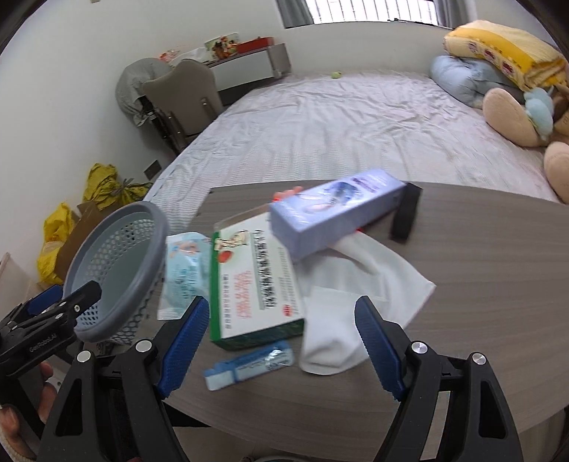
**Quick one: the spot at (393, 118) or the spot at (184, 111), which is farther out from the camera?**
The spot at (184, 111)

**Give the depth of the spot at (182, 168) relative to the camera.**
Roughly 26.2 in

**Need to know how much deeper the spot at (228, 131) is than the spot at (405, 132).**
Roughly 10.2 in

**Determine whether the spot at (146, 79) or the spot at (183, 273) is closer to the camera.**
The spot at (183, 273)

